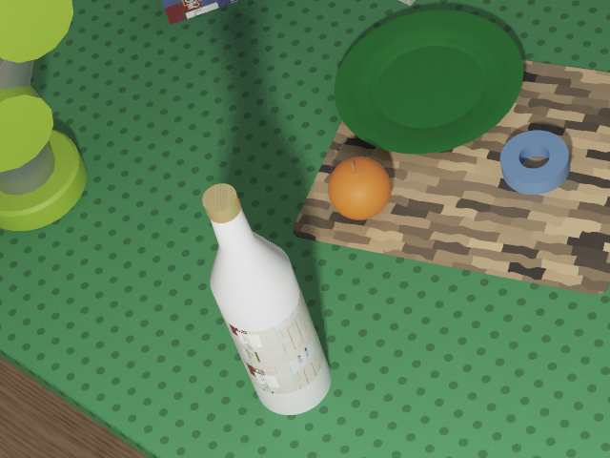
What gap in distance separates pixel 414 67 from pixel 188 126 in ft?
0.87

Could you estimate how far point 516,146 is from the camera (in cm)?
174.2

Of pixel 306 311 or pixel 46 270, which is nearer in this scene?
pixel 306 311

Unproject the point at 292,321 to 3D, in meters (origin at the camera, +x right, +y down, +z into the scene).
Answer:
(-0.012, 0.084, 1.519)

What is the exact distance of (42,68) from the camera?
1991 millimetres

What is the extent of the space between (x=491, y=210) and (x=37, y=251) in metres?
0.50

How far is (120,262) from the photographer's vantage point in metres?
1.79

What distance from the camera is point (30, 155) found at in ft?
5.80

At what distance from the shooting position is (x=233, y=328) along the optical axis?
4.998 feet

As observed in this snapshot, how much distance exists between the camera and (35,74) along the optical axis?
1987 mm

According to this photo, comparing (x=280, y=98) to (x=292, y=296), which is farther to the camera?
(x=280, y=98)

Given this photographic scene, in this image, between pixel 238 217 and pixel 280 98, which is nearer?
pixel 238 217

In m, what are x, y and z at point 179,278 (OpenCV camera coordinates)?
(-0.133, 0.052, 1.756)

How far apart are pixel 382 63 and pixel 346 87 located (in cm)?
5.4

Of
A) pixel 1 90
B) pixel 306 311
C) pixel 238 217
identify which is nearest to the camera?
pixel 238 217

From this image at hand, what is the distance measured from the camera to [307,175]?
5.922 feet

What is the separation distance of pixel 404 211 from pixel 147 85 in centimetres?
37.7

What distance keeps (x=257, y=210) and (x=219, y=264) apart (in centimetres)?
32.3

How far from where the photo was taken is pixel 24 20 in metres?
1.66

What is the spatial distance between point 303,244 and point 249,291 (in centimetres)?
28.4

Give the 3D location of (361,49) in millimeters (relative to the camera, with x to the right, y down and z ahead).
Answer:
(64, -204, 1880)

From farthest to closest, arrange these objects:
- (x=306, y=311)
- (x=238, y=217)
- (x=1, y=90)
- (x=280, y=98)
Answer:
(x=280, y=98)
(x=1, y=90)
(x=306, y=311)
(x=238, y=217)

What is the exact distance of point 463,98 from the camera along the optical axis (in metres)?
1.82
